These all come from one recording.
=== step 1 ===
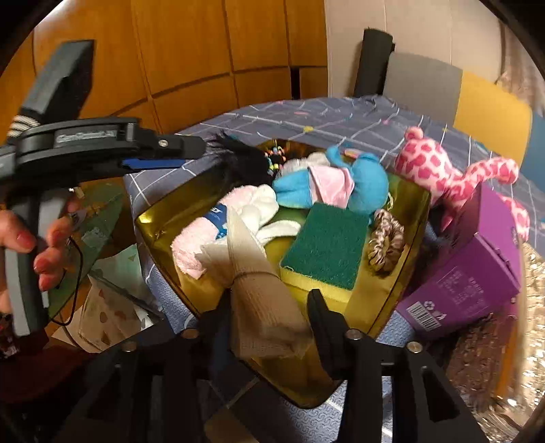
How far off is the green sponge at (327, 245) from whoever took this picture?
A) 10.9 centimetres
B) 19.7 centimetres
B
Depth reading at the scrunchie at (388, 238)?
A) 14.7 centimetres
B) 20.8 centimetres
B
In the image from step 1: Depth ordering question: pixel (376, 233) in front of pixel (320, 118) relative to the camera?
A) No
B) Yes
B
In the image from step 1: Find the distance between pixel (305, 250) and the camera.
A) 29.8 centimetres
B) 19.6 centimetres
B
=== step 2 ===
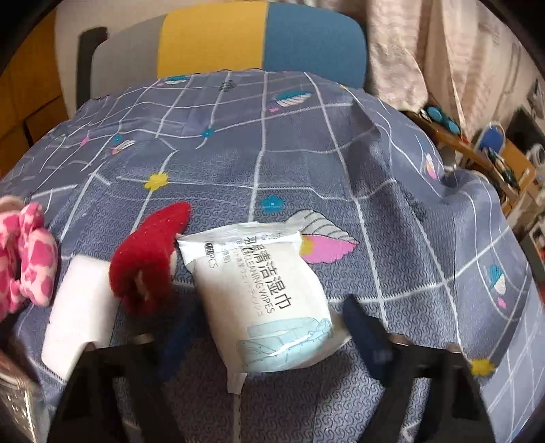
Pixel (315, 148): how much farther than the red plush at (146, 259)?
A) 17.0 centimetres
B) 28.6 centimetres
A
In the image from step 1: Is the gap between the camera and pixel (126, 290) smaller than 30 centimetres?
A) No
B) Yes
A
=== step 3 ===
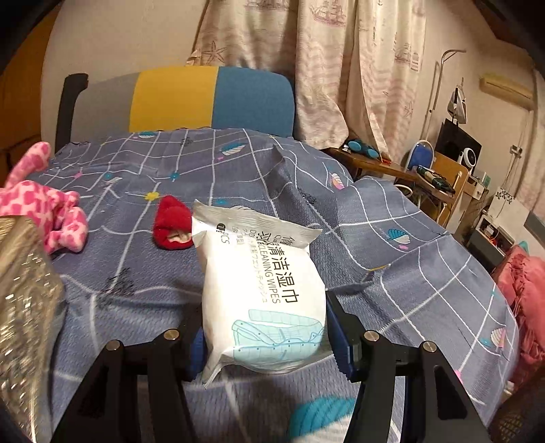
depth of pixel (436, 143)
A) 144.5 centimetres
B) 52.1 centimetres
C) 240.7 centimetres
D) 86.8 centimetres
A
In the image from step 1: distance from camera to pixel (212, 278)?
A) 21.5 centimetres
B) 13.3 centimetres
A
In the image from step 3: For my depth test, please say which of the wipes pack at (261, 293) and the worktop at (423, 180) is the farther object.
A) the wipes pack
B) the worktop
B
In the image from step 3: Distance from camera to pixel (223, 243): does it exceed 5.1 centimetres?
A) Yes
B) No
A
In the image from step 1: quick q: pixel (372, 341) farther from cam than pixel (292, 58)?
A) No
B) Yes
A
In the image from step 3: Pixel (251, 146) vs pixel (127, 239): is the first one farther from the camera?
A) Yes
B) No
A
